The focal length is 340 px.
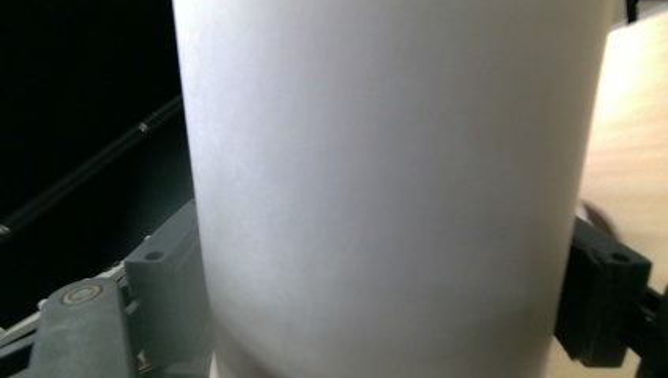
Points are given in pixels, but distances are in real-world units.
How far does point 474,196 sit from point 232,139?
36mm

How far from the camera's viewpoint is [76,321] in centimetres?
5.7

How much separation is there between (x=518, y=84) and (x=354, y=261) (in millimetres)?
33

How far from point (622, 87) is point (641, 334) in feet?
1.105

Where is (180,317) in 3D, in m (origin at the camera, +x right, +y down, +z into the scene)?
(-0.031, 0.026, 0.070)

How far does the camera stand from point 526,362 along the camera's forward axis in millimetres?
62

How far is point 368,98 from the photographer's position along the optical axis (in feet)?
0.144

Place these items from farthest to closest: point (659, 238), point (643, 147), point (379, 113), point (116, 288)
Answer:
point (643, 147), point (659, 238), point (116, 288), point (379, 113)

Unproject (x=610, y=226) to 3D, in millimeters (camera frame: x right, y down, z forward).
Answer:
(173, 24, 213)

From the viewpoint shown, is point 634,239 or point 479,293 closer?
point 479,293

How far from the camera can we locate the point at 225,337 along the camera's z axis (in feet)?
0.225

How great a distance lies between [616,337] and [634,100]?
0.311 m

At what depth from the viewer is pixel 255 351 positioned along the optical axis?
0.063m

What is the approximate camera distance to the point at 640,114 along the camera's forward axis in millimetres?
270

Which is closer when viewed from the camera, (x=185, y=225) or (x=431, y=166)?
(x=431, y=166)

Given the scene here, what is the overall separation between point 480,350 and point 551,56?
0.151 feet

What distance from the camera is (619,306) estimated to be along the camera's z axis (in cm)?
6.6

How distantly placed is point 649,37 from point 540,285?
1.419 feet

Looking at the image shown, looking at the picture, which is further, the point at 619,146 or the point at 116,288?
the point at 619,146

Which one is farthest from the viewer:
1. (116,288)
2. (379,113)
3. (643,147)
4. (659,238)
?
(643,147)

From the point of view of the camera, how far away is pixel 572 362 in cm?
17.0

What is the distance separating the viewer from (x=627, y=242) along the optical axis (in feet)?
0.650

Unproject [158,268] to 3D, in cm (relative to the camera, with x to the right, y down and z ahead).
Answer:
(-3.3, 1.5, 6.5)
